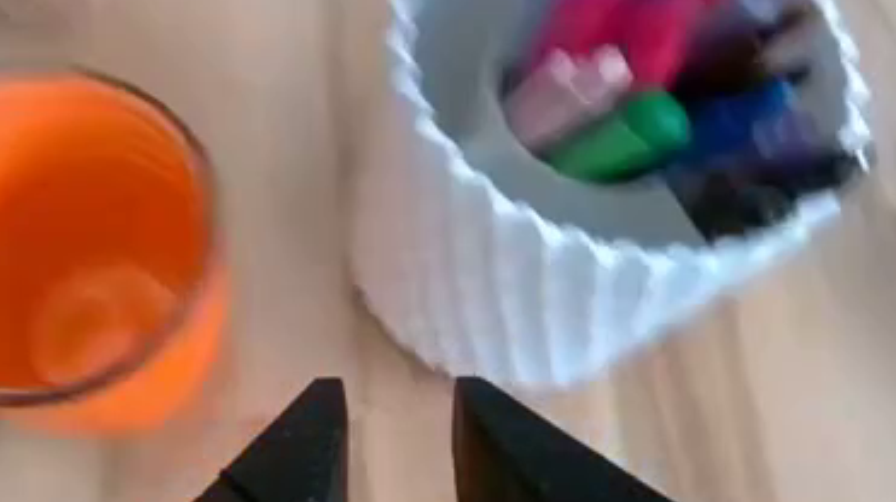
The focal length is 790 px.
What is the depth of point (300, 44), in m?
0.333
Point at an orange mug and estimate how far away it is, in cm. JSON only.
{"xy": [25, 290], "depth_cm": 26.3}
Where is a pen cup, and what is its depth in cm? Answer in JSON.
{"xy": [530, 271], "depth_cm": 18.6}
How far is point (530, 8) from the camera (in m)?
0.194
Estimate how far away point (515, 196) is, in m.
0.203
